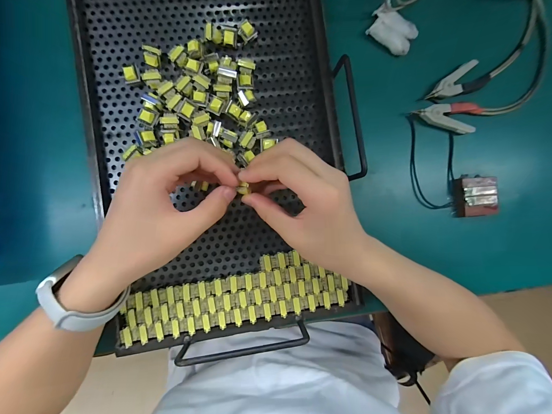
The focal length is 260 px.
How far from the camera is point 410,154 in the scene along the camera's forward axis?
32.4cm

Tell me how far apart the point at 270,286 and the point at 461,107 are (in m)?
0.316

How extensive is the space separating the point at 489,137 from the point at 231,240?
449 millimetres

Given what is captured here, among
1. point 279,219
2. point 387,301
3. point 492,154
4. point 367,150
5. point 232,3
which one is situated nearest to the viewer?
point 279,219

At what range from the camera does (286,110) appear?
0.304 m

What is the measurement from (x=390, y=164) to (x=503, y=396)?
0.258m

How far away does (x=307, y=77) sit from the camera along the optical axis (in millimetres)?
308

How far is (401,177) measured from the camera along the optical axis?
0.335m

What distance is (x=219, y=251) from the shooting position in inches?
11.57

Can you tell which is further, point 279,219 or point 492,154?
point 492,154

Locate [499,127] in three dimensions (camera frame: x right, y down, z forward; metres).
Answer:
(0.357, -0.126, 0.409)

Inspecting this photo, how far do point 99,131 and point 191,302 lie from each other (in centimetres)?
21.5

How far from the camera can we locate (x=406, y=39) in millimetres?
311

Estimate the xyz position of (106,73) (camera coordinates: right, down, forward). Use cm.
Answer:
(-18.9, -14.9, 28.6)

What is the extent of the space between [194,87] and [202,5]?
10.3cm

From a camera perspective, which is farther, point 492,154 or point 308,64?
point 492,154

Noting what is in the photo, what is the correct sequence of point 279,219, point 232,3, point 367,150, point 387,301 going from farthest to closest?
point 367,150, point 232,3, point 387,301, point 279,219

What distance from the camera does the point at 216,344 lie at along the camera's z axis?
39.6 cm

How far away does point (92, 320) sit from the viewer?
8.12 inches

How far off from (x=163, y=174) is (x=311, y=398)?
0.311m

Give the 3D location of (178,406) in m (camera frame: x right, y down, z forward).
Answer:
(-0.122, 0.250, 0.319)

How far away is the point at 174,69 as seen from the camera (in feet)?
0.961

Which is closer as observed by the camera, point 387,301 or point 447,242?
point 387,301
